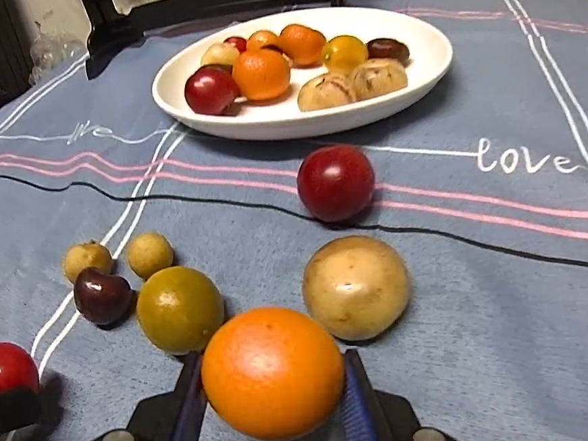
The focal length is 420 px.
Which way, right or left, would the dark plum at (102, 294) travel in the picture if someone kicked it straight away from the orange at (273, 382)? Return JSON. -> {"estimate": "left"}
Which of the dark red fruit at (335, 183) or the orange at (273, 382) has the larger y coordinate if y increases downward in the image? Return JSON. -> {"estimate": "the orange"}
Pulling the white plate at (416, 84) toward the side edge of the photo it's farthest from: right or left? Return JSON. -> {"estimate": "left"}
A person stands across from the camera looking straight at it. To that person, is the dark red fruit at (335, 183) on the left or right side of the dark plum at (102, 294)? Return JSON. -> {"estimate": "left"}
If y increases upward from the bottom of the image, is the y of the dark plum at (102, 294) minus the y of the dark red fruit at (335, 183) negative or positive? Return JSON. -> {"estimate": "negative"}
